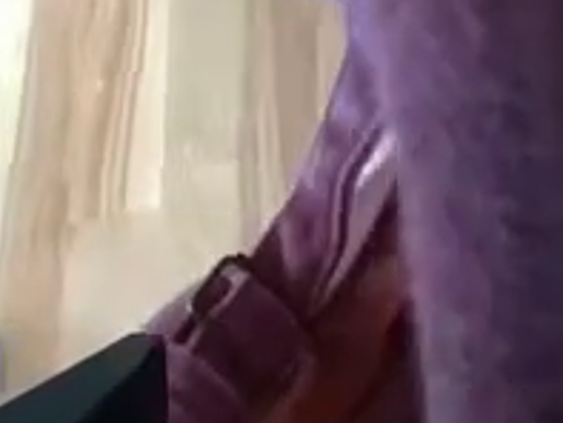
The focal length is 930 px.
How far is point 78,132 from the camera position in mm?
440

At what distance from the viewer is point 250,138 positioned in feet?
1.337

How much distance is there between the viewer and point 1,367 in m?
0.390

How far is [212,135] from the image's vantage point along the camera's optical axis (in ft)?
1.359

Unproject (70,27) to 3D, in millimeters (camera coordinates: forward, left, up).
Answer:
(476, 105, 92)

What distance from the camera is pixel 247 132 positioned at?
1.344 ft

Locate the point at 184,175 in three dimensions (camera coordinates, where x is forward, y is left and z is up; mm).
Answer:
(409, 41, 15)

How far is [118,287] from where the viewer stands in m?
0.392

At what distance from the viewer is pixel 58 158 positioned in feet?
1.429

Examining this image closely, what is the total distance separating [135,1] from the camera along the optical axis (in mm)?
471

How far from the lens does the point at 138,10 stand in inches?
18.39

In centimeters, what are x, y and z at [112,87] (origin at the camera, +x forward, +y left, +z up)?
(44.8, 7.9, 5.9)
